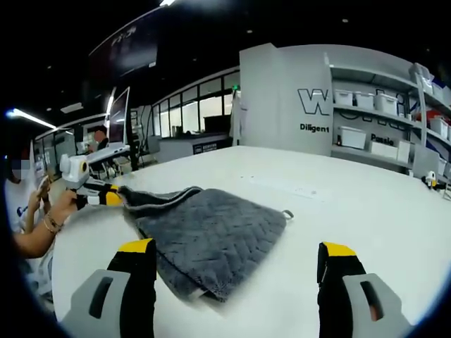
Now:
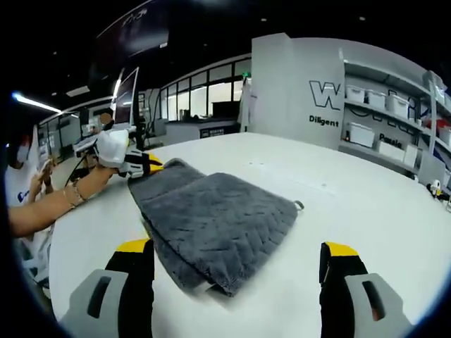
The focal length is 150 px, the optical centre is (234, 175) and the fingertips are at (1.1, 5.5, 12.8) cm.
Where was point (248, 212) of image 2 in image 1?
[237, 224]
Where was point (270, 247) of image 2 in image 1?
[258, 255]
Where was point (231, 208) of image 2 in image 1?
[221, 222]
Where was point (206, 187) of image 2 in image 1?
[198, 203]
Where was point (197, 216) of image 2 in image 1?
[190, 230]
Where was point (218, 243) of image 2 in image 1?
[209, 254]
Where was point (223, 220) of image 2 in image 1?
[214, 233]
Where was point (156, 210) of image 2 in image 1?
[152, 226]
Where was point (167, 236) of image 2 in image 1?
[163, 250]
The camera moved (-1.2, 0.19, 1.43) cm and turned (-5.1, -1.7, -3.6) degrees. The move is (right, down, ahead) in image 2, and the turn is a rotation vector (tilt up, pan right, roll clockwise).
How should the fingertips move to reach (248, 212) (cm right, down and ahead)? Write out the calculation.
Same point in image 1: (237, 224)
Lens distortion: small
With the camera's turn undone = (237, 224) rotated by (5.1, 1.7, 3.6) degrees = (239, 210)
Parallax in x = 239 - 248 = -9 px, too small to triangulate
Depth by eye ≈ 18.8 cm
Right of the camera = (x - centre x) * depth / focal length = (248 - 234) * 18.8 / 150 = 1.8 cm
Down from the camera = (y - centre y) * depth / focal length = (212 - 175) * 18.8 / 150 = 4.6 cm
From the fingertips = (right, down, depth) - fingertips = (1.8, 4.6, 18.8) - (1.1, 5.5, 12.8) = (0.7, -0.9, 6.0) cm
If I closed now, would that point be between the fingertips? no
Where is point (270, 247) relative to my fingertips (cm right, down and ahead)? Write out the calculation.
Same point in image 1: (258, 255)
Lens distortion: too large to triangulate
Depth by eye ≈ 14.7 cm
Right of the camera ≈ 4.0 cm
Down from the camera ≈ 7.9 cm
From the fingertips = (right, down, depth) - fingertips = (4.0, 7.9, 14.7) - (1.1, 5.5, 12.8) = (2.9, 2.4, 1.9) cm
If I closed now, would that point be between the fingertips? no
